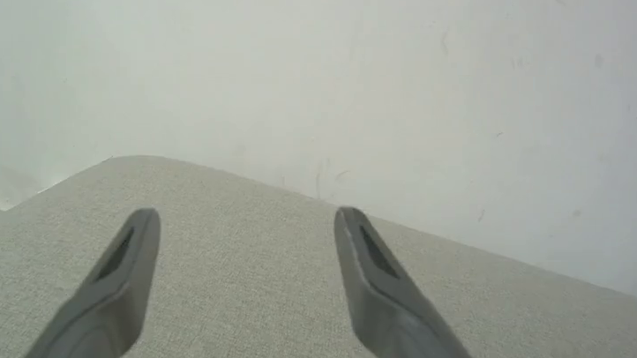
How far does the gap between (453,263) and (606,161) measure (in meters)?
0.344

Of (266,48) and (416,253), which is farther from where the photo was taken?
(266,48)

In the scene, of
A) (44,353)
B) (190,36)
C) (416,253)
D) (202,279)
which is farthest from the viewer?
(190,36)

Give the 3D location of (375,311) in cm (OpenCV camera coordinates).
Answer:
(1.0, 2.5, 8.2)

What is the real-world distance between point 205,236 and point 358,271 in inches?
13.53

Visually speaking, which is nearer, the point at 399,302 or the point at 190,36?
the point at 399,302

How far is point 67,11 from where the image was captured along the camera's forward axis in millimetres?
714

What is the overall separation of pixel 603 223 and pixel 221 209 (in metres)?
0.586

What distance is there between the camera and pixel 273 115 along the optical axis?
0.724m

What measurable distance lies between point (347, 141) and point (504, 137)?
9.16 inches

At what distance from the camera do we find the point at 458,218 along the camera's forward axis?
73.1 cm

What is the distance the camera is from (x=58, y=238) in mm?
361

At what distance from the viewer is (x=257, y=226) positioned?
17.88 inches

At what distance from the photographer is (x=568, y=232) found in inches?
28.04

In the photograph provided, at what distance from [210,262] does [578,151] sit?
1.870 feet

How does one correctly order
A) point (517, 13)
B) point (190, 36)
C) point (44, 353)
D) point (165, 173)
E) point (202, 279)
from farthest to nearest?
point (190, 36) > point (517, 13) > point (165, 173) > point (202, 279) > point (44, 353)

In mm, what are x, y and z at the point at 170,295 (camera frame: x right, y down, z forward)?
(-114, 91, 320)

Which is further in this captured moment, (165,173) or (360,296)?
(165,173)

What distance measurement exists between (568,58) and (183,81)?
583 mm

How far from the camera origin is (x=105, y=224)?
0.396m

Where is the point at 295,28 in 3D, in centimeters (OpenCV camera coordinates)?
(-3.7, -23.2, 67.1)

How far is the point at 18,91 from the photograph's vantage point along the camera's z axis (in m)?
0.784

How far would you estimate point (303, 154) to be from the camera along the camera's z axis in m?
0.738
